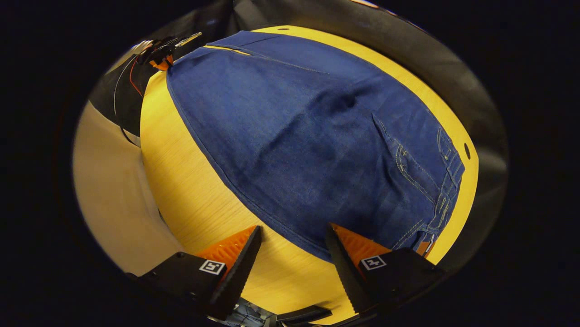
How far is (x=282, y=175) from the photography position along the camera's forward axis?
0.16m

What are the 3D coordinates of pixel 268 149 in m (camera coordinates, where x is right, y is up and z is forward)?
(-0.025, 0.023, 0.160)

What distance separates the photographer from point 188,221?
0.468ft

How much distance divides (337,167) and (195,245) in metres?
0.21

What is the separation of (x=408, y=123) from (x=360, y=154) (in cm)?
13.4

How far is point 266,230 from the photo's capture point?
0.468ft

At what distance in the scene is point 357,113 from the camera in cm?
17.6

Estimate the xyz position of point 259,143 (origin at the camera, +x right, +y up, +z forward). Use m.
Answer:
(-0.035, 0.030, 0.160)

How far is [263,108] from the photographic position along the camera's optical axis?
17.3 cm

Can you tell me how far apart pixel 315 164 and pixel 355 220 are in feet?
0.28

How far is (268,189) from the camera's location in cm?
15.1

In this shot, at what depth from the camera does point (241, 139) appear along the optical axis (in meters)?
0.16

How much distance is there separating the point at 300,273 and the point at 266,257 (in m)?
0.05

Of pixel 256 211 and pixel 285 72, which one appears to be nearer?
pixel 256 211

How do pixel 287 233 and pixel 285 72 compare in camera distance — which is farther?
pixel 285 72

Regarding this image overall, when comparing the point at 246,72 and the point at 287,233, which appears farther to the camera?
the point at 246,72

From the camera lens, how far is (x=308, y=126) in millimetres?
168

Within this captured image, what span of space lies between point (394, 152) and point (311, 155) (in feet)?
0.39

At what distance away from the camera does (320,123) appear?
169mm

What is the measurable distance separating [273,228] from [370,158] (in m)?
0.15

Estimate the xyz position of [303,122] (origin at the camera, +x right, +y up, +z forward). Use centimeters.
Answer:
(1.6, 6.0, 16.8)
